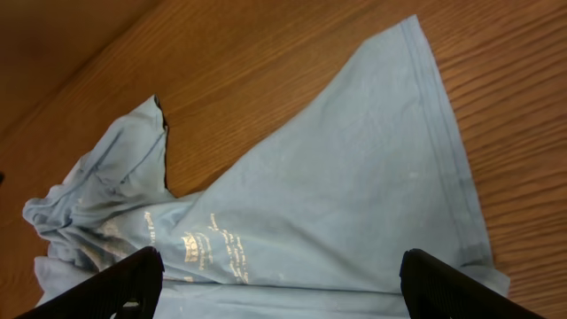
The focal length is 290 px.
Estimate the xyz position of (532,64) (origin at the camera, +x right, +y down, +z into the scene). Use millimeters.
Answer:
(219, -82, 248)

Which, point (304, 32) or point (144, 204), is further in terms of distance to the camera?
point (144, 204)

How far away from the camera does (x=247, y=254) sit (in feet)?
1.15

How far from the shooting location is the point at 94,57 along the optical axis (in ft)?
1.49

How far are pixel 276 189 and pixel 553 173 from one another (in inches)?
10.05

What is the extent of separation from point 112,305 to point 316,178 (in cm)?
26.2

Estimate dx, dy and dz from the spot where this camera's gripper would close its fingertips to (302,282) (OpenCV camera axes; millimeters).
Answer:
(24, 105, 228)

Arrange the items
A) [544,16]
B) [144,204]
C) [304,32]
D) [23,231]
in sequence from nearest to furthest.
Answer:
[544,16], [304,32], [144,204], [23,231]

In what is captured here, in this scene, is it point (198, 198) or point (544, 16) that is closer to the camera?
point (544, 16)

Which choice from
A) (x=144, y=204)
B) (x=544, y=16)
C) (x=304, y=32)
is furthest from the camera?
(x=144, y=204)

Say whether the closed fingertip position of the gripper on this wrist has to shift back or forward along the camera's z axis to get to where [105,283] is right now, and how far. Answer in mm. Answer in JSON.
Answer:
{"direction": "back", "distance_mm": 28}

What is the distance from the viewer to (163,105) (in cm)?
40.0

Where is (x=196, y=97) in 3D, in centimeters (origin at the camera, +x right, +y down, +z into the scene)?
(-11.2, -8.1, 37.9)

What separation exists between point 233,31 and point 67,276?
1.535ft

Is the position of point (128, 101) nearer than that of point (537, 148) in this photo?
No

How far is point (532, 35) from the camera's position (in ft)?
0.81

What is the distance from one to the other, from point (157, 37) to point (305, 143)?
0.27 metres

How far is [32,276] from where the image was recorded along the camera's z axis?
50.2 centimetres

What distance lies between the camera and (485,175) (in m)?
0.26

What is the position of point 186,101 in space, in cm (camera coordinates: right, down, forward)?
(-12.7, -7.6, 38.6)

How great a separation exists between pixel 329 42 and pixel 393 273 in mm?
252

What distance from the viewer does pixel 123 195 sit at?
425 mm

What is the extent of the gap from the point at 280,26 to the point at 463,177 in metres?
0.25

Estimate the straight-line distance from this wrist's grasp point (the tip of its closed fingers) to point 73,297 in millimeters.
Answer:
56

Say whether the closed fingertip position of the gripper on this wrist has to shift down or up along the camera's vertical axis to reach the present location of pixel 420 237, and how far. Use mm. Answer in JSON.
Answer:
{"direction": "down", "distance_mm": 43}

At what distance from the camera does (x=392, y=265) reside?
0.946 ft

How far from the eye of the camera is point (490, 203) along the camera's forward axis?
258 mm
